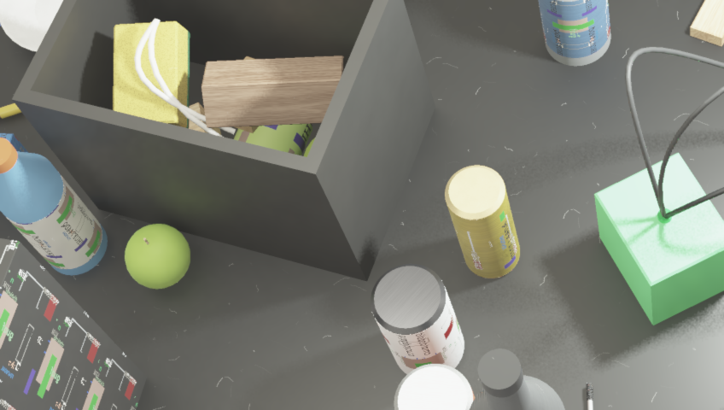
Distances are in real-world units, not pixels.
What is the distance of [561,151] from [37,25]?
605 mm

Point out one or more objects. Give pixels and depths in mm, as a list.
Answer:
- can (417, 318): 1237 mm
- bottle (49, 212): 1361 mm

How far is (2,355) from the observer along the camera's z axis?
1135mm

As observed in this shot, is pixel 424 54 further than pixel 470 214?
Yes

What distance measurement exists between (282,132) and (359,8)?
161mm

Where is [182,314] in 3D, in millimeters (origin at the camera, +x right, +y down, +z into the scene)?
(-175, 107, 1422)

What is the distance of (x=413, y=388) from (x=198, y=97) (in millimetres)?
468

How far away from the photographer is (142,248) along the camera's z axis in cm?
139.7

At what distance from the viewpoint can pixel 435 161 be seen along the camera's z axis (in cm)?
144.3

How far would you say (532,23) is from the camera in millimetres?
1494

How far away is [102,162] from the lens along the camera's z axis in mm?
1366

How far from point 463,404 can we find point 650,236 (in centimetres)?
22.5

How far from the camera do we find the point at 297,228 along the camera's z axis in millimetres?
1337

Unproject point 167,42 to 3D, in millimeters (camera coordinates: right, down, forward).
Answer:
(-181, -151, 1356)

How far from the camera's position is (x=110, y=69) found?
1427 mm

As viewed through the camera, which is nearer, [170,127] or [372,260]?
[170,127]

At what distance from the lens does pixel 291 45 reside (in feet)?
4.712

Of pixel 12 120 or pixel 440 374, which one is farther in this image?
pixel 12 120
